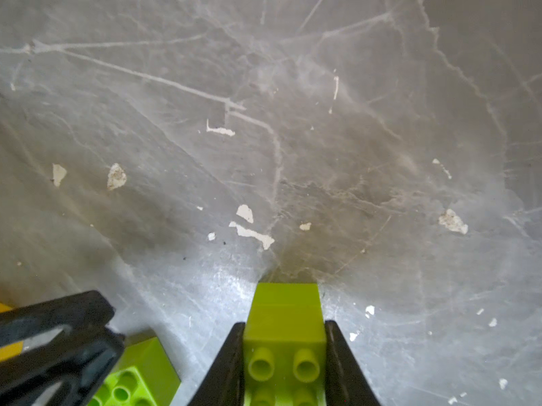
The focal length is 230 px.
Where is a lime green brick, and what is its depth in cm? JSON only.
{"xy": [285, 340], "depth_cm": 7.5}
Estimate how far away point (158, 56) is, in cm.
8.6
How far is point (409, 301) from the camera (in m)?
0.106
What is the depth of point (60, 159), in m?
0.094
